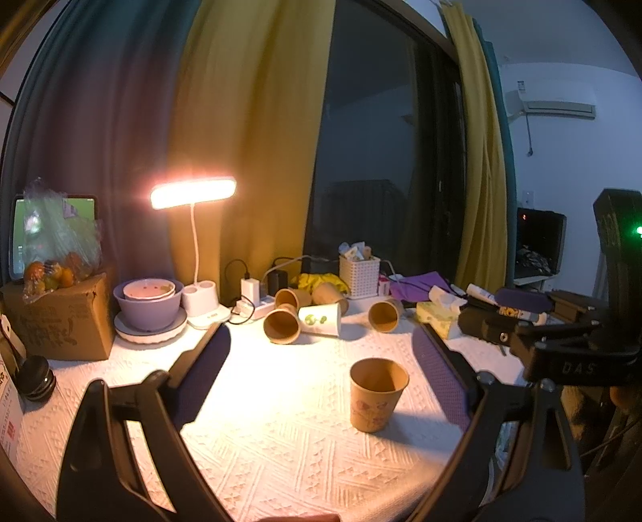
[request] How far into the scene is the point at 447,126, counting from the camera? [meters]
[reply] Approximately 1.068 m.
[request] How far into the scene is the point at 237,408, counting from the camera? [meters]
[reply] Approximately 0.280 m.
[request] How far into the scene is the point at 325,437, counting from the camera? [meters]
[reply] Approximately 0.245 m.
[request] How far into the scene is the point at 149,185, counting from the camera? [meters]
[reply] Approximately 0.422 m.
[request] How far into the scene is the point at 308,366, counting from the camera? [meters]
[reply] Approximately 0.400 m.
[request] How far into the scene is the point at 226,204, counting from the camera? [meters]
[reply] Approximately 0.535 m.
